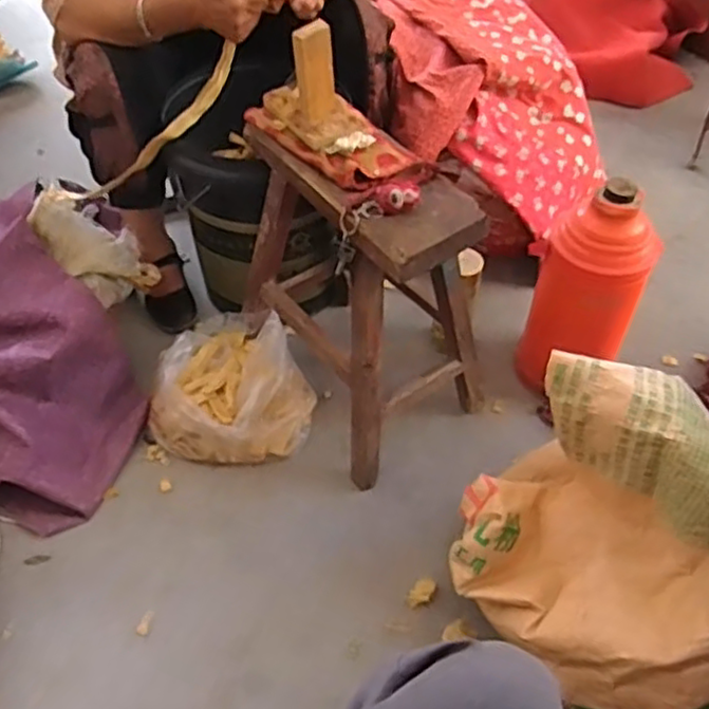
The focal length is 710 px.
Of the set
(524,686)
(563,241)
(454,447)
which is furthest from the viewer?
(454,447)

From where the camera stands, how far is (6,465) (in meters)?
1.03

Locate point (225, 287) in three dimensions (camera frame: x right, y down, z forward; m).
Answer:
(-0.240, -0.124, 1.324)

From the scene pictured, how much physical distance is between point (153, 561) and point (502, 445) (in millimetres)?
558

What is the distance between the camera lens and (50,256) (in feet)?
3.81

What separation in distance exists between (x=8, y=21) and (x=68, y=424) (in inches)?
72.22

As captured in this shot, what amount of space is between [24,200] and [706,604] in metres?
1.20

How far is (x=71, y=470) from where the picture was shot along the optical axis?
1068mm

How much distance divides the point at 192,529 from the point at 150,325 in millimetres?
438

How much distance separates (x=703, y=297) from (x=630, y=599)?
83.1cm

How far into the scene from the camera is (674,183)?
1.66 metres

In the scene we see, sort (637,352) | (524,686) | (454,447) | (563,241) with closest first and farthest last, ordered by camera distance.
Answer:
(524,686) → (563,241) → (454,447) → (637,352)

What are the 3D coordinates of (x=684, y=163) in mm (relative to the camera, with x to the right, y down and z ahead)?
(789, -458, 1701)

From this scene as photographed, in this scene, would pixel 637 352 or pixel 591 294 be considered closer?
pixel 591 294

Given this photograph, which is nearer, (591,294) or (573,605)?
(573,605)

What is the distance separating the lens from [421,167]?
90.6cm

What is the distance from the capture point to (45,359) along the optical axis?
1.07 metres

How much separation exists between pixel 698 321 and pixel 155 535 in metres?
1.04

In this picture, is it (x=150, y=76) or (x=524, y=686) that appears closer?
(x=524, y=686)

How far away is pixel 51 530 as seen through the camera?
104.7 cm

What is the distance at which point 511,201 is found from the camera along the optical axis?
1.26m

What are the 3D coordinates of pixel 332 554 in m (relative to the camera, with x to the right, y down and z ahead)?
(-0.032, 0.287, 1.027)

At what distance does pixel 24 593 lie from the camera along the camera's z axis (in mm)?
986
